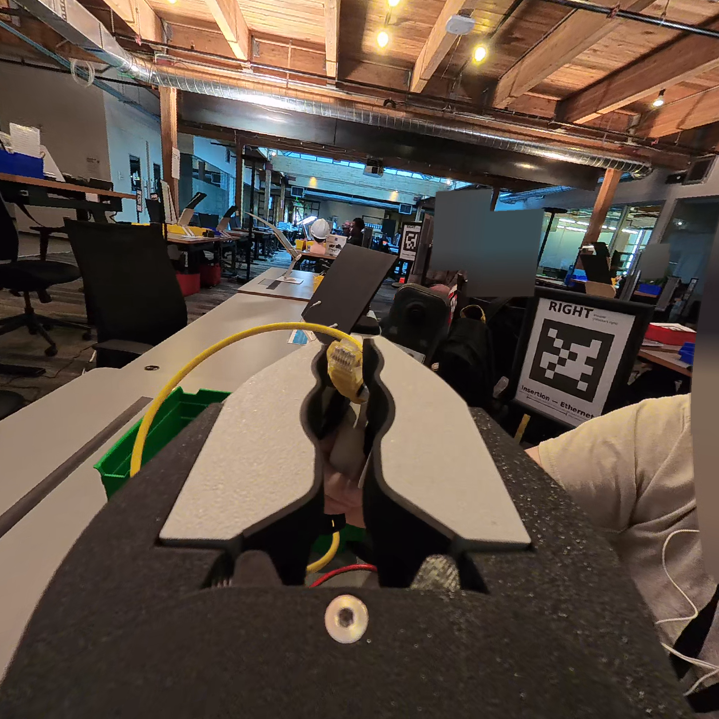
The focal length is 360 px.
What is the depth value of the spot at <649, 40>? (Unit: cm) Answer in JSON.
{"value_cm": 399.8}

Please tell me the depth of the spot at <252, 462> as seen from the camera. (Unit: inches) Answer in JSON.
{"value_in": 3.0}

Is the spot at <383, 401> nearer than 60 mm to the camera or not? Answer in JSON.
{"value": false}

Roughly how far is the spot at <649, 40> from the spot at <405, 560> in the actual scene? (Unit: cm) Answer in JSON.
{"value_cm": 605.1}

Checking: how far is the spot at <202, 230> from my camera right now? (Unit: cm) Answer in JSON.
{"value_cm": 497.1}

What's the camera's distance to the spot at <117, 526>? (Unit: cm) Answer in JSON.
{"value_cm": 6.3}

